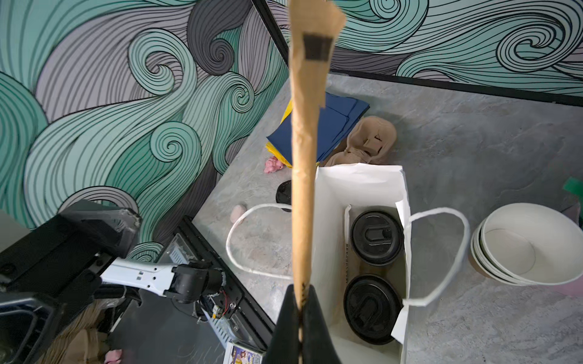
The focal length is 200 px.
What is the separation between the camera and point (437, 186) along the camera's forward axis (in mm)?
460

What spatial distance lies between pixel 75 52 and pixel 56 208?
36.3 cm

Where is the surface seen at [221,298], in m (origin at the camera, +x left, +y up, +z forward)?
(0.219, -0.310, 0.570)

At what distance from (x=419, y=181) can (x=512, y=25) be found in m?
0.334

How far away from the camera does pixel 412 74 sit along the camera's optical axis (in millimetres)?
614

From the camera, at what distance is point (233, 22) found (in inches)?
26.76

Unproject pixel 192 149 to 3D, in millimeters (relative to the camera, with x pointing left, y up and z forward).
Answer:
(381, 100, 727)

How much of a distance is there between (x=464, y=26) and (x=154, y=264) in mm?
864

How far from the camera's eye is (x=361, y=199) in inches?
14.28

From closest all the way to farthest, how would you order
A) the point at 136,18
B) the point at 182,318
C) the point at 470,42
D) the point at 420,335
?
the point at 420,335
the point at 470,42
the point at 136,18
the point at 182,318

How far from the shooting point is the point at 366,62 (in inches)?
26.60

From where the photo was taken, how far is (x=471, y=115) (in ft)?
1.605

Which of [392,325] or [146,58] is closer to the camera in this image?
[392,325]

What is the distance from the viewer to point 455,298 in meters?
0.375

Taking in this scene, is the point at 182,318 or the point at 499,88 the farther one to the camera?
the point at 182,318

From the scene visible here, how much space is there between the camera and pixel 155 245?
0.749 metres

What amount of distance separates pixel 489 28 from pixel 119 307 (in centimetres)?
130.9

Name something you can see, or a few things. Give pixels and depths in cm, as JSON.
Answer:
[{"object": "brown paper-wrapped straw", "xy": [303, 189], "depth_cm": 6.3}]
